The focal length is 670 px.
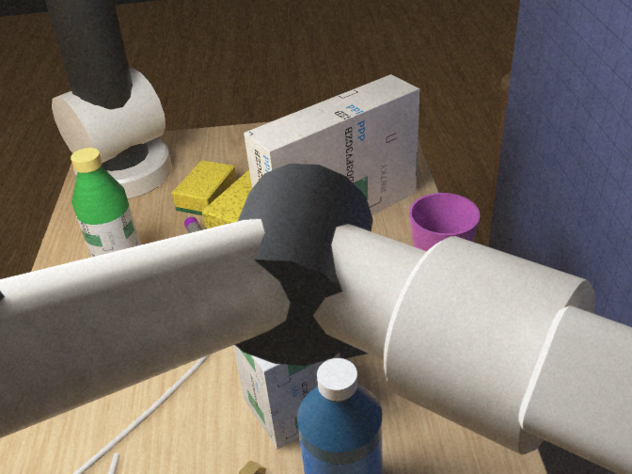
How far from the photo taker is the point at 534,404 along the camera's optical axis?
8.09 inches

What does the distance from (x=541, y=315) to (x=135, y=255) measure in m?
0.152

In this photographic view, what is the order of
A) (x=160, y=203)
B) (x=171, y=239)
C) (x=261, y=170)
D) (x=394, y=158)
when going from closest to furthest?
(x=171, y=239) → (x=261, y=170) → (x=394, y=158) → (x=160, y=203)

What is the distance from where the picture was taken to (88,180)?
2.451ft

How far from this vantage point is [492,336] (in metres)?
0.239

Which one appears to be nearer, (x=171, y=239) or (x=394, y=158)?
(x=171, y=239)

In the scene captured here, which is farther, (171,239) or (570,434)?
(171,239)

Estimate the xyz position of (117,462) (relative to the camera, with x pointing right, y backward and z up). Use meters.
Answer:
(-0.188, -0.646, -0.214)

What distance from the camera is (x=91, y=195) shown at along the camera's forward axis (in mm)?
751

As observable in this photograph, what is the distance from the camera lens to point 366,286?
10.94 inches

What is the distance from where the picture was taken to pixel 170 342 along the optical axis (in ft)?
0.829

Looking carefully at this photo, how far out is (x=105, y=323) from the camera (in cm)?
23.5

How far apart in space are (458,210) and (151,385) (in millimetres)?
401

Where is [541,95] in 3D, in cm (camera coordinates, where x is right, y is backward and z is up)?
(34.1, -100.9, 21.4)

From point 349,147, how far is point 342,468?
425mm

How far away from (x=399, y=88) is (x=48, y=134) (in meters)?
2.234

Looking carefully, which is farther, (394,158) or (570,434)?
(394,158)

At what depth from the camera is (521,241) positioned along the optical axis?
116.7 cm

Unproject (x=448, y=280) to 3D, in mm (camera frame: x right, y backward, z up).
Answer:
(50, -255, -17)

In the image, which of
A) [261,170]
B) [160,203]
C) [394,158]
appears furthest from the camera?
[160,203]

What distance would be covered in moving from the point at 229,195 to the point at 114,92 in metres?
0.207

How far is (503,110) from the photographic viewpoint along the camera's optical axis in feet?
6.372

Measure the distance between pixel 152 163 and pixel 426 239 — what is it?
45.3cm
